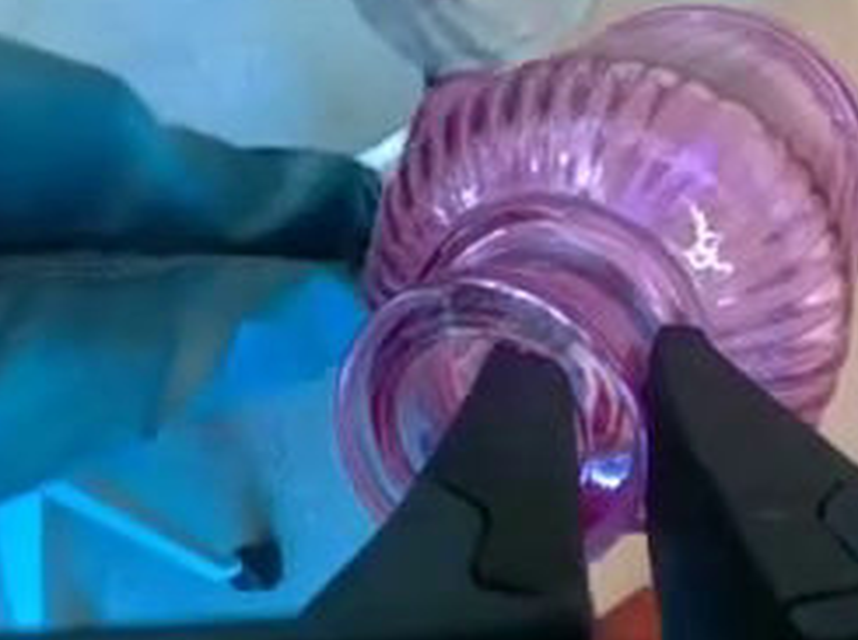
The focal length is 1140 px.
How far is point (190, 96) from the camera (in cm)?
161.8
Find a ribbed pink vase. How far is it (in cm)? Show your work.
Pixel: (628, 194)
Endpoints: (380, 225), (849, 327)
Apparent span = sqrt((849 - 380)^2 + (327 - 225)^2) = 480 px
True span: about 5.4 cm
Depth = focal length * true span / apparent span = 1140 * 5.4 / 480 = 12.8 cm
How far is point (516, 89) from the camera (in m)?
0.127
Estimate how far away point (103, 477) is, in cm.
155.6
